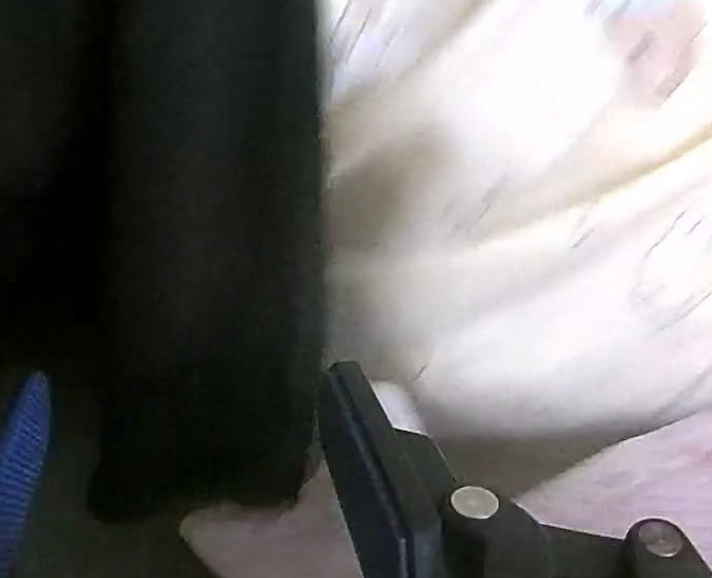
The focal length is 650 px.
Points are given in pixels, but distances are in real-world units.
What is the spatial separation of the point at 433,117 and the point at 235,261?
0.195ft

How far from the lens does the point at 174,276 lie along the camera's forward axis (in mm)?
130

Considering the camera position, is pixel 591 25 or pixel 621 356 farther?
pixel 621 356

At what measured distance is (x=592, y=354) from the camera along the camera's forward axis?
0.689 feet

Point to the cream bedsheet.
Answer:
(551, 63)

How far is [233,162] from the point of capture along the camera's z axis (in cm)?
12.8

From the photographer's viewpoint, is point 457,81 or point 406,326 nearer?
point 457,81

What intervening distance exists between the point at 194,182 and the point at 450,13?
0.247 ft

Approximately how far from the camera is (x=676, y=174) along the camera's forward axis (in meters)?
0.201

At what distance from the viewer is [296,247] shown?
13.7cm

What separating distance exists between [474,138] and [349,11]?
0.144 feet

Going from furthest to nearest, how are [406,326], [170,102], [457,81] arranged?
1. [406,326]
2. [457,81]
3. [170,102]

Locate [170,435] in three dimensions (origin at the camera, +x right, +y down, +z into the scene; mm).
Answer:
(-41, 34, 141)

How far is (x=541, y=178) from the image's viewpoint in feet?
0.564

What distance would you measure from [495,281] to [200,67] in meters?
0.101

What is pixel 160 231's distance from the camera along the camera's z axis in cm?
12.7

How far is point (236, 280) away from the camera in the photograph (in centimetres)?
13.4

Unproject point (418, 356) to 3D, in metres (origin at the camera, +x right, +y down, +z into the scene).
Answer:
(0.019, 0.020, 0.189)
